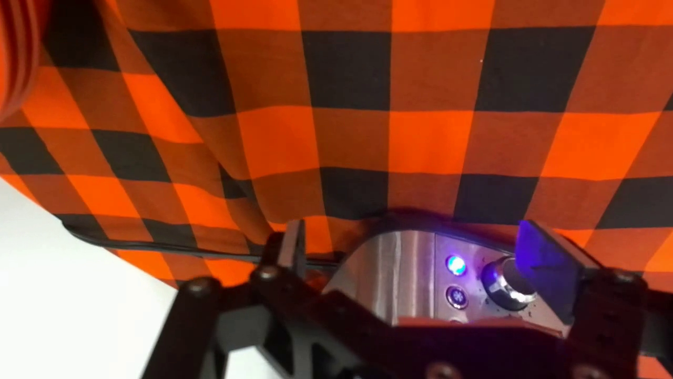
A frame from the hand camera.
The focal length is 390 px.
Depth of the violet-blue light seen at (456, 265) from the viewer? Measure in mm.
202
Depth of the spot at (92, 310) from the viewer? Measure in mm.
378
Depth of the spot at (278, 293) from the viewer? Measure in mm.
107
